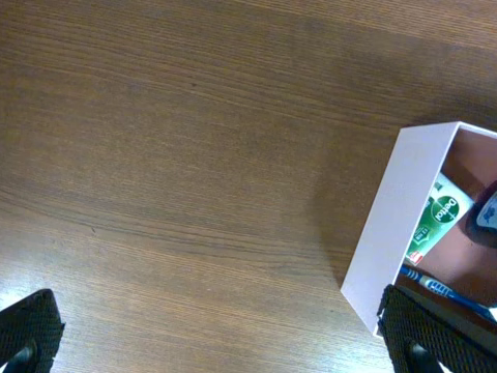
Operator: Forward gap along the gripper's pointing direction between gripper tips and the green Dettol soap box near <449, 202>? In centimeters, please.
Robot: 22.2
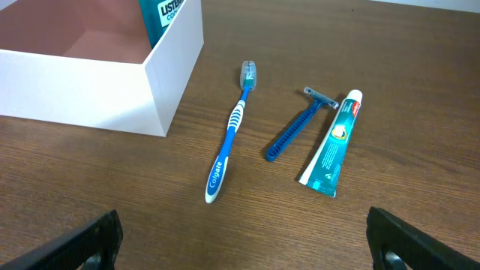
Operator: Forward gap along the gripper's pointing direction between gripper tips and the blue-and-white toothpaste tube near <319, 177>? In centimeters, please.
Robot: 12.3
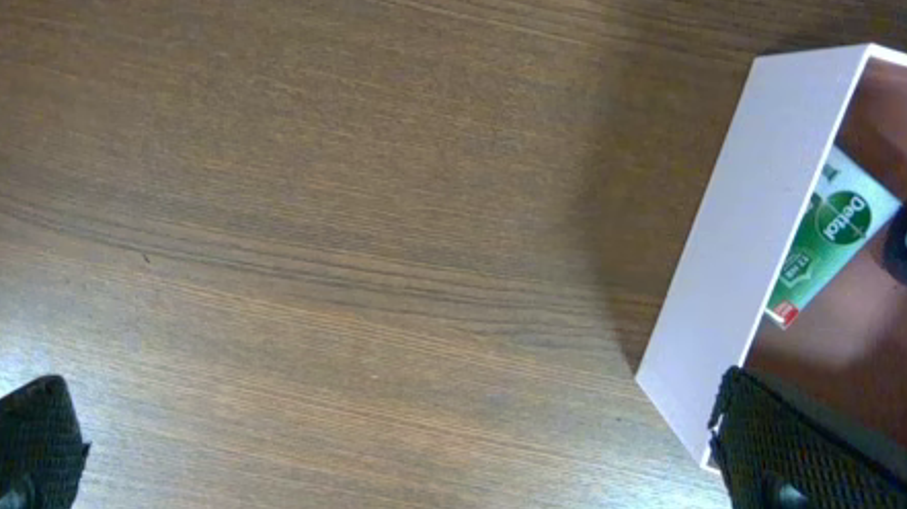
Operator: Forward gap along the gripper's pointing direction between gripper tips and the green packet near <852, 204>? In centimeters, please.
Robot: 22.1
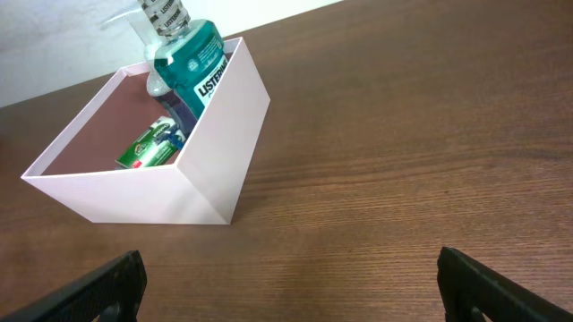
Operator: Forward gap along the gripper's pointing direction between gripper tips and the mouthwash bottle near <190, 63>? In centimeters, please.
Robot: 20.7
